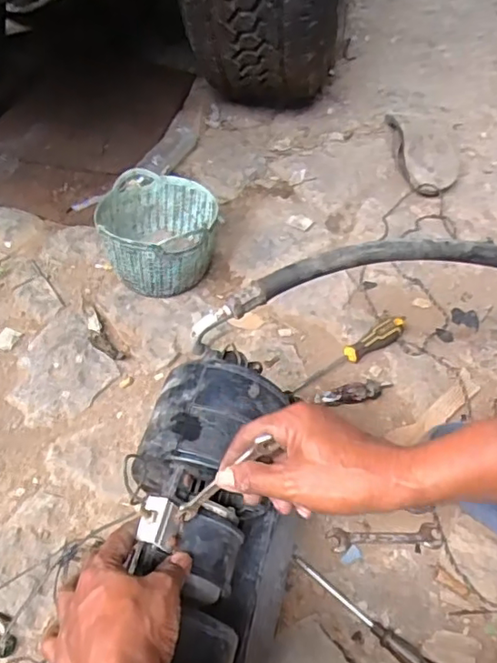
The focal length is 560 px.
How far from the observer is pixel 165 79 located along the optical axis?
1.313 metres

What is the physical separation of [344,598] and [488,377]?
39.9 centimetres

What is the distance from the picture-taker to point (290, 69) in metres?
0.983

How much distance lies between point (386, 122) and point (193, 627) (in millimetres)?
1079

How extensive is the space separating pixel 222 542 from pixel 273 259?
0.611 m

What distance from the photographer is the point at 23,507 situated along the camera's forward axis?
0.706m

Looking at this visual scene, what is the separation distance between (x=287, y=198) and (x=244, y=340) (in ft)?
1.117

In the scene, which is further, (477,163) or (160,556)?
(477,163)

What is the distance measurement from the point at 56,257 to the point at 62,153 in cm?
28.4

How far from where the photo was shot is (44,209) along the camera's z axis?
1.037 meters

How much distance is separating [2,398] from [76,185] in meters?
0.468

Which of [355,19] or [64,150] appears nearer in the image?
[64,150]

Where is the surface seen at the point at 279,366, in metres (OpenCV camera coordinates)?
(0.046, 0.053, 0.866)

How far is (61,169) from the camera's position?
110.5 centimetres

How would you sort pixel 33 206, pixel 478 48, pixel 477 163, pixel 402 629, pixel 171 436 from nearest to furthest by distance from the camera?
pixel 171 436 < pixel 402 629 < pixel 33 206 < pixel 477 163 < pixel 478 48

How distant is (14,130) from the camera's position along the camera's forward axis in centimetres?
116.1

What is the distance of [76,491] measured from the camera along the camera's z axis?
0.726 metres

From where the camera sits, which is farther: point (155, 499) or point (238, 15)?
point (238, 15)

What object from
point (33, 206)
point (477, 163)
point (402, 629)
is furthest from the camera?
point (477, 163)

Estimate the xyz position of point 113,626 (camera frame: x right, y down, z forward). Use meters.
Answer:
(-0.078, 0.170, 0.317)

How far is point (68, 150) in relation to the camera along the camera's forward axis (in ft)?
3.723

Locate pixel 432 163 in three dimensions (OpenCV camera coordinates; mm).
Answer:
(342, -313, 1080)

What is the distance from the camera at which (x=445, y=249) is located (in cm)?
57.5
